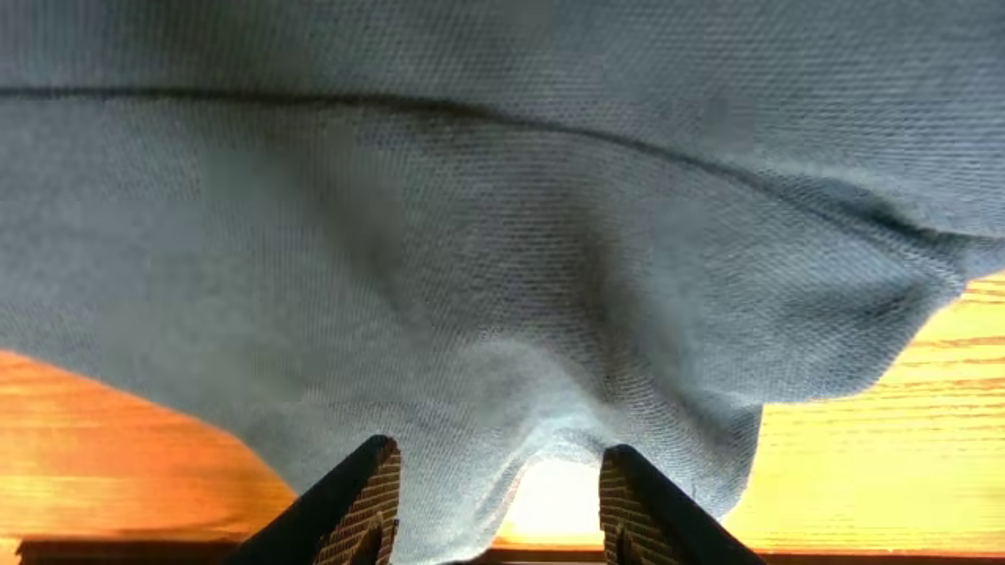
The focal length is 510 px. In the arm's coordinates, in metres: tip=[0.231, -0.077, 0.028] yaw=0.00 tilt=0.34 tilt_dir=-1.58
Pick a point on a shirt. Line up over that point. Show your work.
Shirt: at (470, 236)
Spot straight below the gripper: (501, 306)
Offset right in the picture: about -0.007 m
Offset up in the picture: about 0.019 m
Picture right, in the arm's axes = (cos(yaw), sin(yaw)) = (cos(0.00), sin(0.00)) = (1.000, 0.000)
Picture up, in the arm's axes = (-sin(yaw), cos(yaw)) = (0.000, 1.000)
Move = offset right * picture right + offset up * picture up = -0.007 * (1.000, 0.000) + 0.019 * (0.000, 1.000) = (-0.007, 0.019) m
New position = tip + move = (0.231, -0.077) + (-0.007, 0.019) = (0.224, -0.058) m
Length of the move = sqrt((-0.007)^2 + 0.019^2) = 0.02025 m
Lined up to begin with (within 0.02 m)? 0.02025 >= 0.02, so no
